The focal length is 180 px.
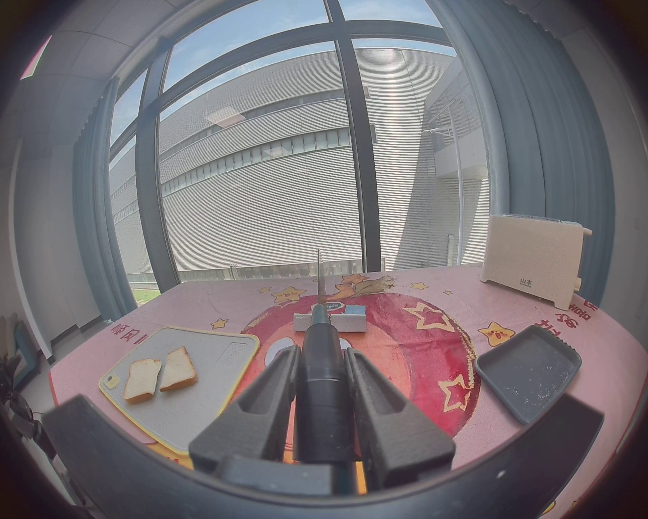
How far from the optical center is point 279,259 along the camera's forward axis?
98.3 centimetres

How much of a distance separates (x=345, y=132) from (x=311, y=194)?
1.158ft

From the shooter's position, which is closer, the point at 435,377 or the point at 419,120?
the point at 435,377

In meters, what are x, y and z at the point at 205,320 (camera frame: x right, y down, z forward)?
(-0.249, 0.128, 0.323)

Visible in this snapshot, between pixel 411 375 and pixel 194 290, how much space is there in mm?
611

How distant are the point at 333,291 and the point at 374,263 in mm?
389

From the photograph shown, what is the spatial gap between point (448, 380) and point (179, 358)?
1.152 ft

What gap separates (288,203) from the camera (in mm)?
881

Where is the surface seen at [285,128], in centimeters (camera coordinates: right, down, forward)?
(-19.1, -67.3, 76.1)

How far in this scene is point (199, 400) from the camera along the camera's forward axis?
0.481 feet

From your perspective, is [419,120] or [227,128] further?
[227,128]

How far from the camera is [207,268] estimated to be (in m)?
1.092

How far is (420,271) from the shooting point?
45.3 centimetres

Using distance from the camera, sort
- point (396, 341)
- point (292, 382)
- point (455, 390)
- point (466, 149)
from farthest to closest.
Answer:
point (466, 149), point (396, 341), point (455, 390), point (292, 382)

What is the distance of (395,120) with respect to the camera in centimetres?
64.0

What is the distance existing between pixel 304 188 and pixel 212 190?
1.921ft

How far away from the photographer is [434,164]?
2.197ft

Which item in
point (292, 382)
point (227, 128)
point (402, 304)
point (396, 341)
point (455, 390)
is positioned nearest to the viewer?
point (292, 382)

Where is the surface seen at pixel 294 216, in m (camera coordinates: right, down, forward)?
(-0.149, -0.228, 0.898)

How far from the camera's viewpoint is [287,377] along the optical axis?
0.060 meters

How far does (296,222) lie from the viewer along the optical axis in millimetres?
905

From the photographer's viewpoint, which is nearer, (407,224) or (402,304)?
(402,304)

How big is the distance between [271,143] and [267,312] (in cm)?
85.8
